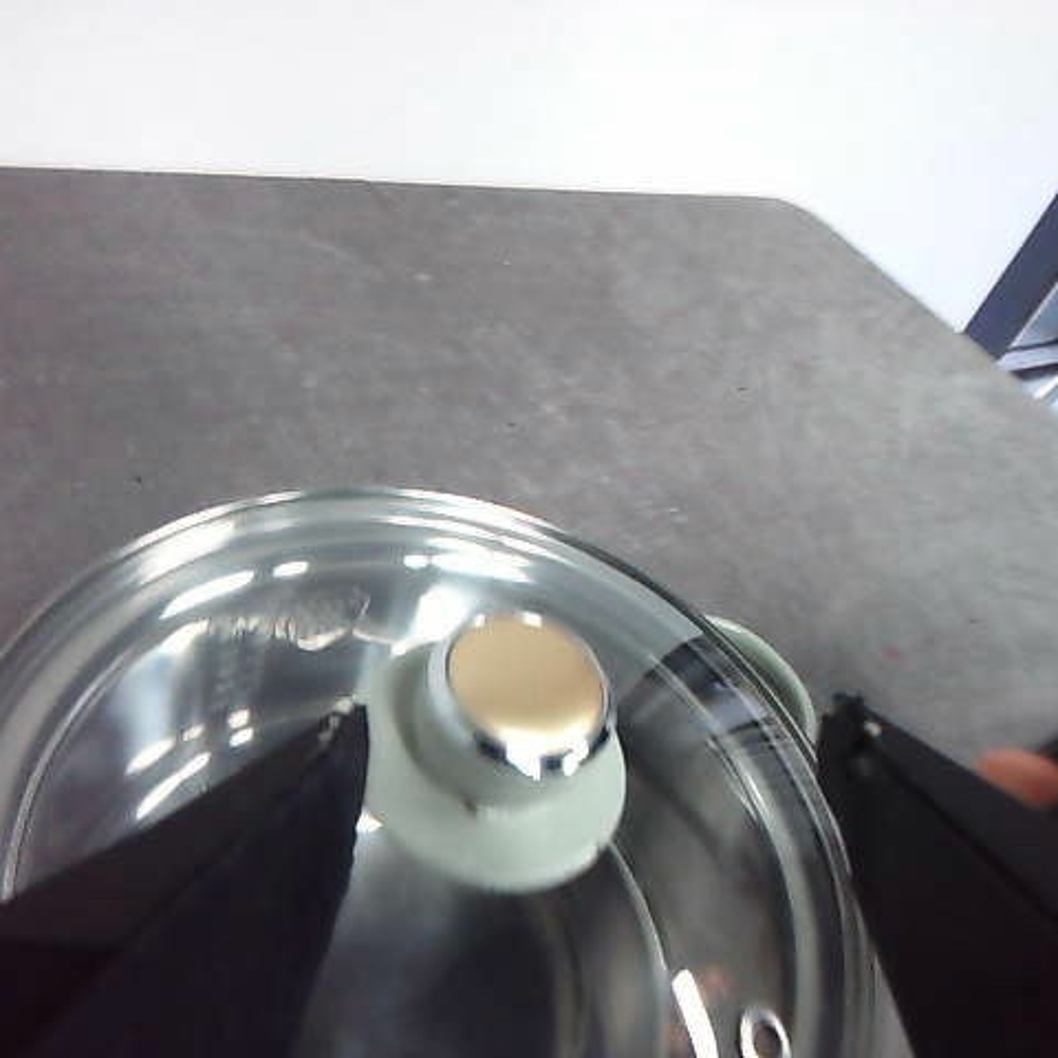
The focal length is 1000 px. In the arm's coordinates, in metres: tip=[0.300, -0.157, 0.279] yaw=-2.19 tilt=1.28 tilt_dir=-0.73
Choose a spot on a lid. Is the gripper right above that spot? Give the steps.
Lid: at (162, 660)
Going straight down, the gripper lands: below the image
Offset right in the image ~ -0.084 m
Offset up in the image ~ 0.122 m
Image right, in the arm's axes = (cos(yaw), sin(yaw)) = (cos(-2.19), sin(-2.19)) = (-0.580, -0.814)
Image up, in the arm's axes = (-sin(yaw), cos(yaw)) = (0.814, -0.580)
Move = offset right * image right + offset up * image up = -0.084 * (-0.580, -0.814) + 0.122 * (0.814, -0.580) = (0.148, -0.002) m
New position = tip + move = (0.300, -0.157) + (0.148, -0.002) = (0.448, -0.159) m
Distance to move = sqrt(0.148**2 + (-0.002)**2) = 0.148 m
Lined up (within 0.02 m)? 0.148 >= 0.02, so no
